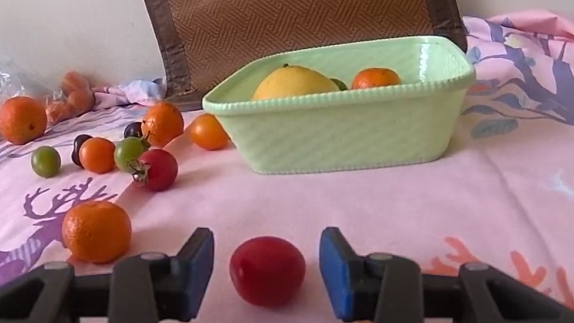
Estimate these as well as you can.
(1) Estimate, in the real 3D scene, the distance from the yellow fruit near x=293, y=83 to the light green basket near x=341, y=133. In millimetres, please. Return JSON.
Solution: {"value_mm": 45}
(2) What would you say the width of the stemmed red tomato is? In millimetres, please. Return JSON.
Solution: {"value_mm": 31}
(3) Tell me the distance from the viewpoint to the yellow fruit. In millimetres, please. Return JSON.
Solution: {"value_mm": 270}
